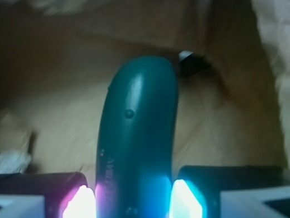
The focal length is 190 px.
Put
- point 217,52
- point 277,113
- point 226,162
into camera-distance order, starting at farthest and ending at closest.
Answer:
1. point 226,162
2. point 217,52
3. point 277,113

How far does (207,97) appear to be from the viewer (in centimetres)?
16.9

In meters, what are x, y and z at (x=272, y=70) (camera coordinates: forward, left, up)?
(0.074, -0.050, 0.015)

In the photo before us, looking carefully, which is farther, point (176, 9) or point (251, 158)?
point (251, 158)

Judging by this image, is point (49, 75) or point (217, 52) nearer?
point (217, 52)

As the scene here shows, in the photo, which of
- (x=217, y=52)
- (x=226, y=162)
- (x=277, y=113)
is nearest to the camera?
(x=277, y=113)

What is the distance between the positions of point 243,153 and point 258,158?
1.1 cm

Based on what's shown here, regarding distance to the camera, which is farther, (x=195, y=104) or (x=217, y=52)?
(x=195, y=104)

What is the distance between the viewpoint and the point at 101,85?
0.557ft

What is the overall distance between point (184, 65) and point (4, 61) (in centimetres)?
15.2

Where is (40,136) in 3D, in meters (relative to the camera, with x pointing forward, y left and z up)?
(0.146, 0.088, -0.023)

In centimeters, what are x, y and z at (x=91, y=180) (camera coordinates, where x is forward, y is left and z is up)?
(14.1, 4.2, -5.7)

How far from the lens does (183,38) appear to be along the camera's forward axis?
115mm

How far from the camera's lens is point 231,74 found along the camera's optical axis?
4.67 inches

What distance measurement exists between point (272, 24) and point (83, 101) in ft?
0.463

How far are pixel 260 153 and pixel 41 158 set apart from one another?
0.571 ft

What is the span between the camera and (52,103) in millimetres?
158

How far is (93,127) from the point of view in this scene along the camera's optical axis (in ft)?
0.512

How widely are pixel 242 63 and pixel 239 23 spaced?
2.3cm

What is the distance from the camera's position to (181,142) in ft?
0.519

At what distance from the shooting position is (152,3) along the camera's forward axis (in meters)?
0.100

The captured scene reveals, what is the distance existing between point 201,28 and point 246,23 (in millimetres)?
28

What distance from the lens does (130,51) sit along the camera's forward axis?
0.565ft
